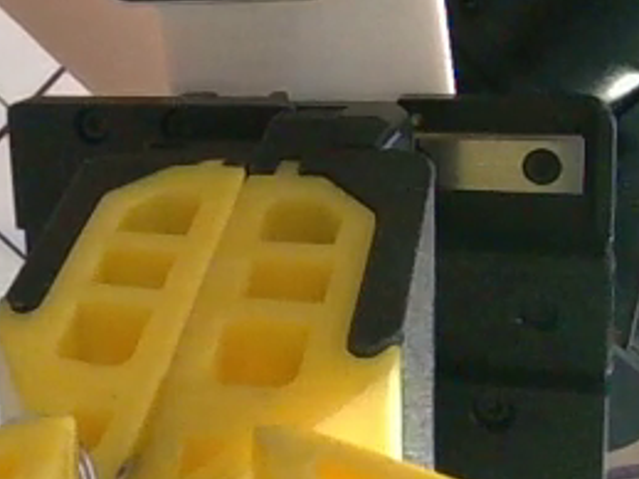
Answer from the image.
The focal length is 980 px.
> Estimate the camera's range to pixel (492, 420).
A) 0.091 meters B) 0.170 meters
B)
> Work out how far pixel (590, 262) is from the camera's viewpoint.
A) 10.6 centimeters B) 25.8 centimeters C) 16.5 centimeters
C)
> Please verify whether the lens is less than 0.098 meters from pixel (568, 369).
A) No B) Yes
A)
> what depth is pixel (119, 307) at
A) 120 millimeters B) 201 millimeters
A)
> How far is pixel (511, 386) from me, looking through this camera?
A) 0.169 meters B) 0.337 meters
A)
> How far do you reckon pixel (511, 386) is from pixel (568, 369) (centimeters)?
0.9 centimeters
